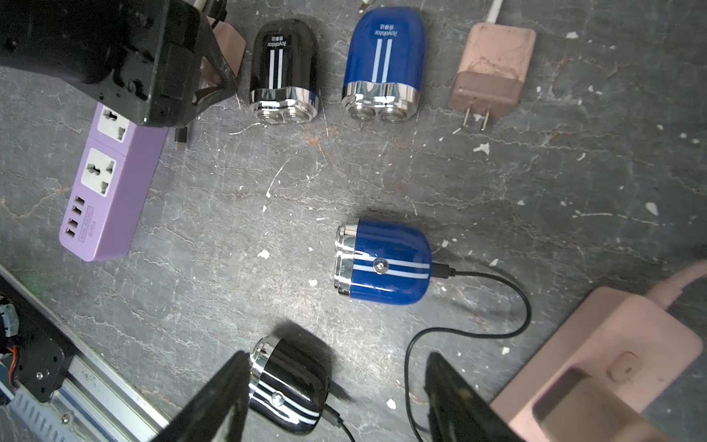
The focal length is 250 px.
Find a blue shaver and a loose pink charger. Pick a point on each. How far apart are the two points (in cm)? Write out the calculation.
Blue shaver: at (382, 262), depth ≈ 17.2 cm
Loose pink charger: at (492, 73), depth ≈ 16.2 cm
Difference in the image plane ≈ 13.7 cm
Depth difference = 17.2 - 16.2 = 1.0 cm
Total distance = √(difference in the image plane² + depth difference²) = √(13.7² + 1.0²) = 13.7 cm
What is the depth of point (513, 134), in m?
0.185
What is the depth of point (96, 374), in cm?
27.0
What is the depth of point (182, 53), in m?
0.144
